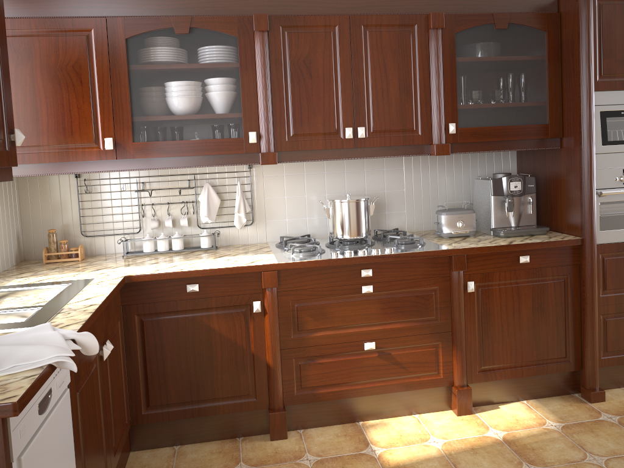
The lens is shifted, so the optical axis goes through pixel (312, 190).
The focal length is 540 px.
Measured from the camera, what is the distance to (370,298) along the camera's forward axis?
2.54 metres

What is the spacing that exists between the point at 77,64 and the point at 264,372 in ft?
5.29

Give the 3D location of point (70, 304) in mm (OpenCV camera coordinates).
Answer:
(-833, 394, 1862)

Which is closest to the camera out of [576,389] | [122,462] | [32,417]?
[32,417]

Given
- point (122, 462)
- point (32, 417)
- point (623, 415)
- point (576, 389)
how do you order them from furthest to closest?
point (576, 389) > point (623, 415) > point (122, 462) > point (32, 417)

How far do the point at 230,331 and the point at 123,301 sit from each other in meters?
0.49

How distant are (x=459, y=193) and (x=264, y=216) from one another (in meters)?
1.16

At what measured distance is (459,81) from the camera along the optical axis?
266 centimetres

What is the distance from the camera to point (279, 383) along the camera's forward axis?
2.46 m

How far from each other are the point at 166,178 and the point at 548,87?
2.05 m

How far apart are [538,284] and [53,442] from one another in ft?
7.22

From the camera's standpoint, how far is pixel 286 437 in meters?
2.45

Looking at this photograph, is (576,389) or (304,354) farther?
(576,389)

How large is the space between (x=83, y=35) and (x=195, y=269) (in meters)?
1.15

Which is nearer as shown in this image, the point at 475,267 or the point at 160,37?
the point at 160,37

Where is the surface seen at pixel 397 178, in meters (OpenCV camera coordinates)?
(0.49, -0.07, 3.12)

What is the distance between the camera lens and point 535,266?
2.65m

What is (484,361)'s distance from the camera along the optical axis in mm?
2639

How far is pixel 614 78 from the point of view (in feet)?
8.77

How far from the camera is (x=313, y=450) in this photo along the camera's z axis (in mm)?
2350

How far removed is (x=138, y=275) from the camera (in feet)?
7.59

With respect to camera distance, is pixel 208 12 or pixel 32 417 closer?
pixel 32 417

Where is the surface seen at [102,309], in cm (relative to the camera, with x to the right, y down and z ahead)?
(-73, 41, 187)
